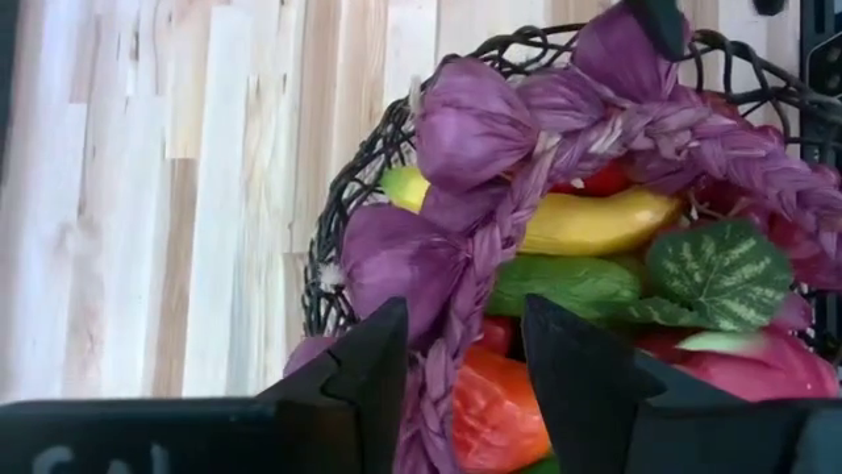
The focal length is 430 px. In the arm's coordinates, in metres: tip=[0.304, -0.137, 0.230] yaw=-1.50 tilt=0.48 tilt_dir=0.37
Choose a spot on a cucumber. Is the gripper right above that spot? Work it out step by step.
Cucumber: at (586, 283)
Where the gripper would land: (474, 305)
Gap right in the image: about 0.056 m
Gap up in the image: about 0.008 m
Image right, in the arm's axes = (cos(yaw), sin(yaw)) = (cos(-1.50), sin(-1.50)) = (0.071, -0.997)
Image up, in the arm's axes = (-sin(yaw), cos(yaw)) = (0.997, 0.071)
Move = gap right * image right + gap up * image up = 0.056 * (0.071, -0.997) + 0.008 * (0.997, 0.071) = (0.012, -0.055) m
New position = tip + move = (0.304, -0.137) + (0.012, -0.055) = (0.316, -0.192) m
Length of the move = sqrt(0.012^2 + (-0.055)^2) = 0.056 m
Lined up (within 0.02 m)? 0.056 >= 0.02, so no
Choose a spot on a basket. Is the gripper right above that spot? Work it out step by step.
Basket: at (387, 149)
Where the gripper would land: (474, 305)
Gap right in the image: about -0.054 m
Gap up in the image: about 0.090 m
Image right, in the arm's axes = (cos(yaw), sin(yaw)) = (cos(-1.50), sin(-1.50)) = (0.071, -0.997)
Image up, in the arm's axes = (-sin(yaw), cos(yaw)) = (0.997, 0.071)
Move = gap right * image right + gap up * image up = -0.054 * (0.071, -0.997) + 0.090 * (0.997, 0.071) = (0.086, 0.060) m
New position = tip + move = (0.304, -0.137) + (0.086, 0.060) = (0.390, -0.077) m
Length of the move = sqrt(0.086^2 + 0.060^2) = 0.105 m
Lined up (within 0.02 m)? 0.105 >= 0.02, so no
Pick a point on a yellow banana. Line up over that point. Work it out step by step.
Yellow banana: at (580, 225)
Where the gripper would land: (474, 305)
Gap right in the image: about 0.054 m
Gap up in the image: about 0.038 m
Image right, in the arm's axes = (cos(yaw), sin(yaw)) = (cos(-1.50), sin(-1.50)) = (0.071, -0.997)
Image up, in the arm's axes = (-sin(yaw), cos(yaw)) = (0.997, 0.071)
Move = gap right * image right + gap up * image up = 0.054 * (0.071, -0.997) + 0.038 * (0.997, 0.071) = (0.042, -0.051) m
New position = tip + move = (0.304, -0.137) + (0.042, -0.051) = (0.346, -0.188) m
Length of the move = sqrt(0.042^2 + (-0.051)^2) = 0.066 m
Lined up before the move (within 0.02 m)? 0.066 >= 0.02, so no
